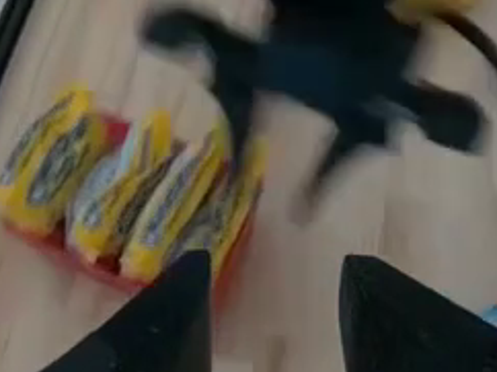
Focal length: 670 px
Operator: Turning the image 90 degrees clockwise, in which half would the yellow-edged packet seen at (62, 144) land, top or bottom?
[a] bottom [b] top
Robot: [b] top
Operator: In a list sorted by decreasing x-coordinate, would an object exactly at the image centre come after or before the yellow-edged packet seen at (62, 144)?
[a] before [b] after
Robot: [a] before
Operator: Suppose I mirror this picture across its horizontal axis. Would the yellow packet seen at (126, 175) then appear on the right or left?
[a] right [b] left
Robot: [b] left
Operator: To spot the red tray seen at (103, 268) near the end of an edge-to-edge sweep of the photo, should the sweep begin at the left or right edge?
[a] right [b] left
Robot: [a] right
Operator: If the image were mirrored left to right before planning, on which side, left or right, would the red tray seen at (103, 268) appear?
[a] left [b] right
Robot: [b] right
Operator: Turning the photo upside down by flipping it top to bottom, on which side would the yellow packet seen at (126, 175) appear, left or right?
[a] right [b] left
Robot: [b] left
